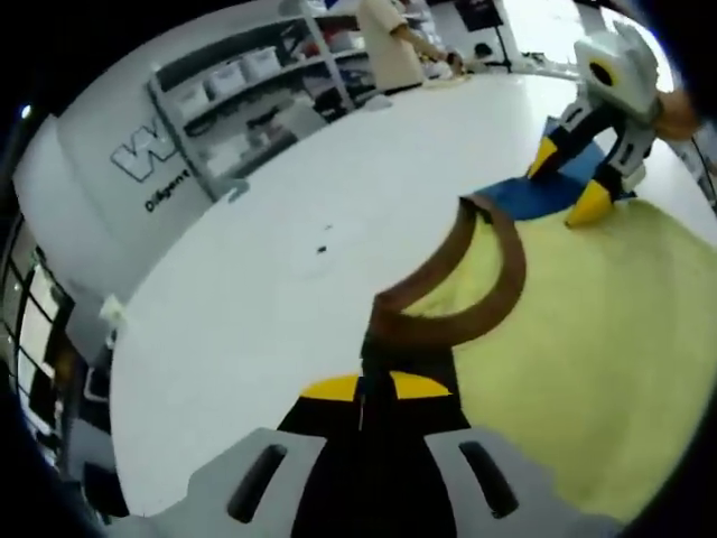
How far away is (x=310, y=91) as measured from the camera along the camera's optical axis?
2196 millimetres

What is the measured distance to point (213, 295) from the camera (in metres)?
0.262

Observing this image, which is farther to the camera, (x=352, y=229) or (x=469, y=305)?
(x=352, y=229)

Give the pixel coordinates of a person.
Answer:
(392, 34)

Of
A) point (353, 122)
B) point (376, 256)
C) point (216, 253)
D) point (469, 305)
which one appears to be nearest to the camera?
point (469, 305)

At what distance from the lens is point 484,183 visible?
226 mm

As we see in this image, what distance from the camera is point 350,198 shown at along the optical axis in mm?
294

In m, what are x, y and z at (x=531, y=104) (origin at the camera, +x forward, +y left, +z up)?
(0.405, -0.450, 0.443)

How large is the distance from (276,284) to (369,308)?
4.30 inches

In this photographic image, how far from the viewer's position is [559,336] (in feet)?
0.330

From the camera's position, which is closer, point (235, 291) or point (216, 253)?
point (235, 291)

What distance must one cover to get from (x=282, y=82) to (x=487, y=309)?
9.597ft

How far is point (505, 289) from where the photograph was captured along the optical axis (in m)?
0.135

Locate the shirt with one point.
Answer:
(605,337)

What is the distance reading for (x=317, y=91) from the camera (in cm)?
225.2

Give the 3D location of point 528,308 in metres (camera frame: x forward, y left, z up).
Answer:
(0.121, -0.101, -0.024)

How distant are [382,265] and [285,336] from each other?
0.098m

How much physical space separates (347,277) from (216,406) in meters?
0.164

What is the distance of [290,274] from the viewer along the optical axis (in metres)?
0.231

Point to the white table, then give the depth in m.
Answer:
[280, 291], 0.218 m

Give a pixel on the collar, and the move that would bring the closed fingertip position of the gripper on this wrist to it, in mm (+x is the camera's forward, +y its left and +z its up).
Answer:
(465, 286), offset (23, -69, 40)
